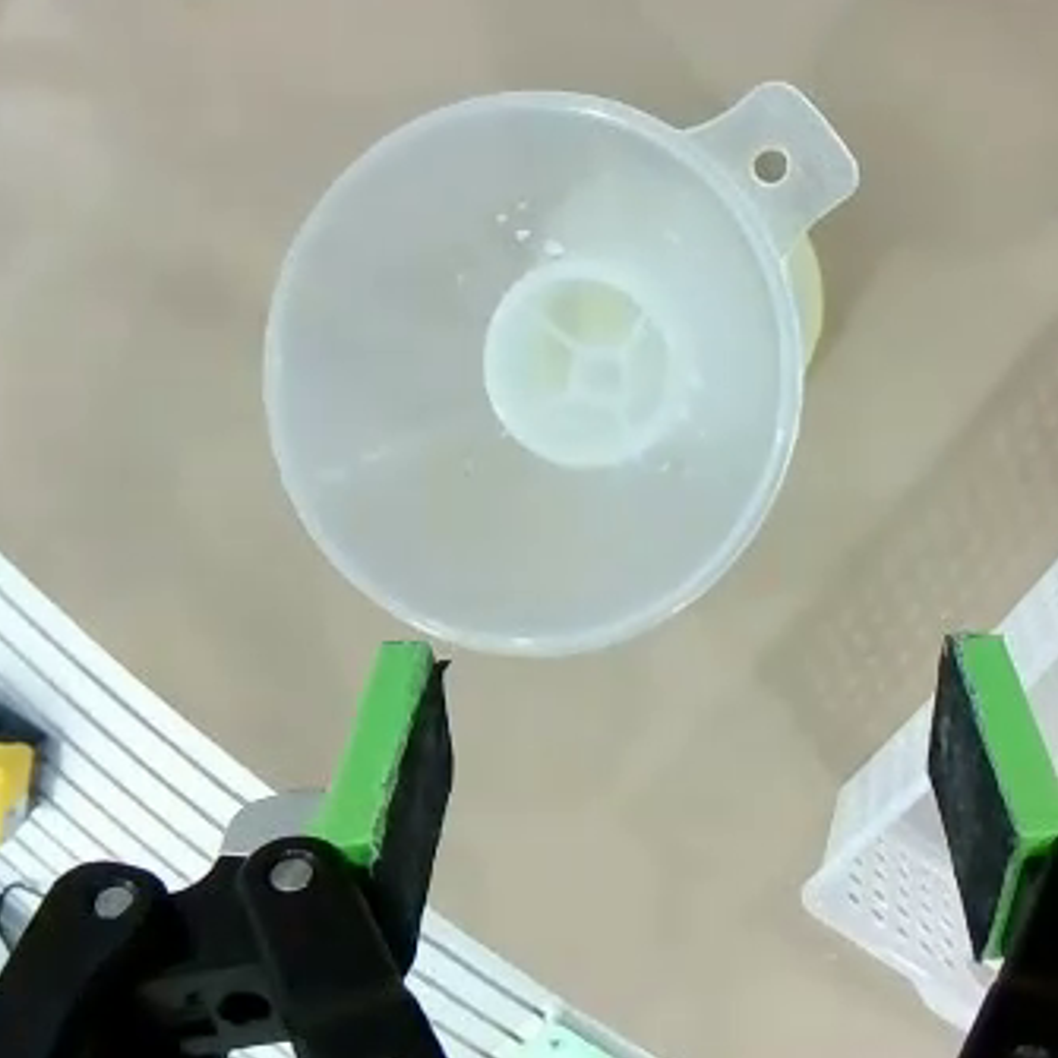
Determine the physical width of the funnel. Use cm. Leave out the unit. 9.7
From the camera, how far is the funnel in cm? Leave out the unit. 25.1
